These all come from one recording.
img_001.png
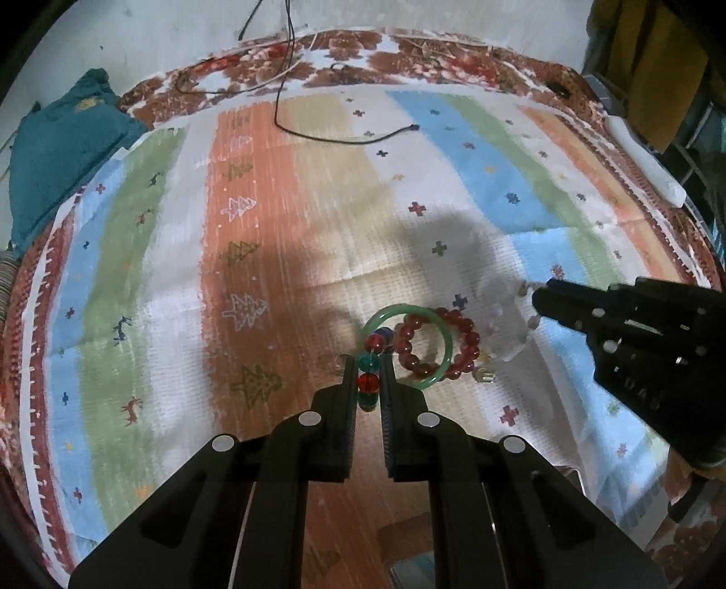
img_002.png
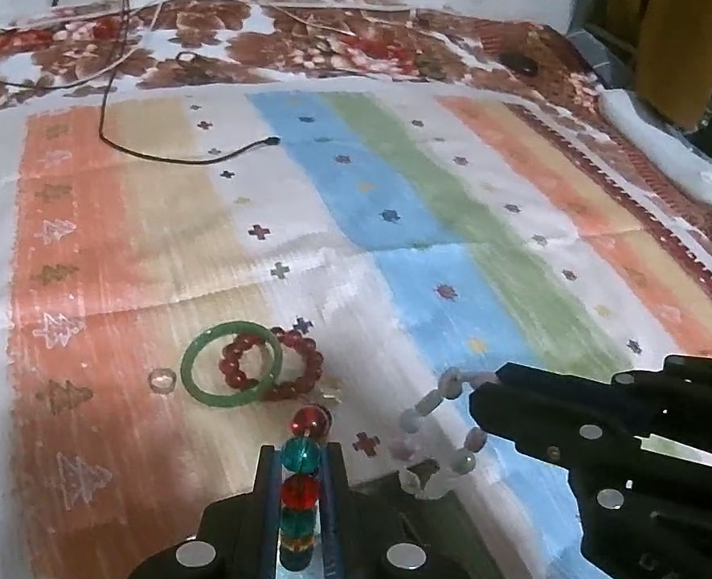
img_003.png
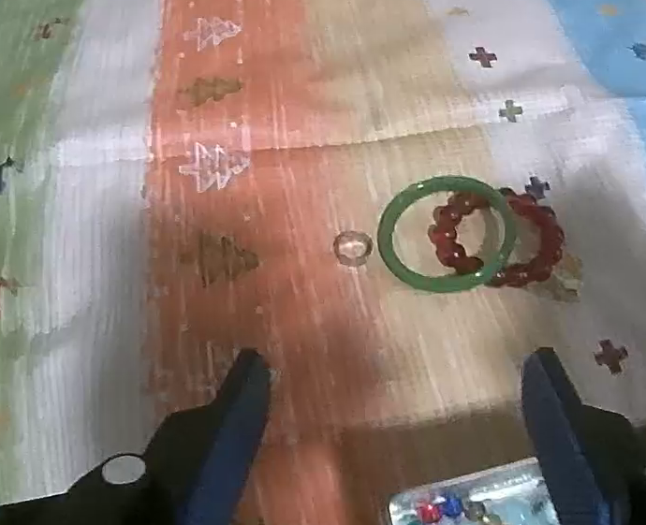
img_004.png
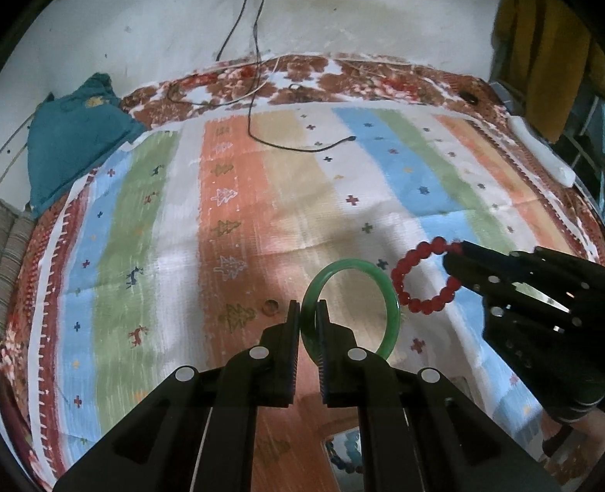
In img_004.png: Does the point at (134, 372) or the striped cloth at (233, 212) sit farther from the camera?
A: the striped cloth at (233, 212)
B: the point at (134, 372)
A

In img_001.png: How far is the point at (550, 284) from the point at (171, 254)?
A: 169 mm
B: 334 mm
B

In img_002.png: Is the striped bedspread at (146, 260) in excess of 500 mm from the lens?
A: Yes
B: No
B

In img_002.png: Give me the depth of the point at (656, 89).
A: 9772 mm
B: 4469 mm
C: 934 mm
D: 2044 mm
C

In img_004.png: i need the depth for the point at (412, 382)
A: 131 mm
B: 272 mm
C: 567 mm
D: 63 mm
D

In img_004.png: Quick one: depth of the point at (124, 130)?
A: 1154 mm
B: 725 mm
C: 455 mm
C

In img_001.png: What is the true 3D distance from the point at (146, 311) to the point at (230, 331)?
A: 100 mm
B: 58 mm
A

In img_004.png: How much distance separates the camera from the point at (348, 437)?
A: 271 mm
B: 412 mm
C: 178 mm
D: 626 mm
C

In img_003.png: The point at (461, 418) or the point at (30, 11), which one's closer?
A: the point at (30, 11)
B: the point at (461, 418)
B

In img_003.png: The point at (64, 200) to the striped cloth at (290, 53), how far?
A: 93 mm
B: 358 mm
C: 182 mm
C

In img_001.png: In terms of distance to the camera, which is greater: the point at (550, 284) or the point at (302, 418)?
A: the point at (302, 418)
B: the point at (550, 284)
B

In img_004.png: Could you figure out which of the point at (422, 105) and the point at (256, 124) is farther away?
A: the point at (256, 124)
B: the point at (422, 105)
B

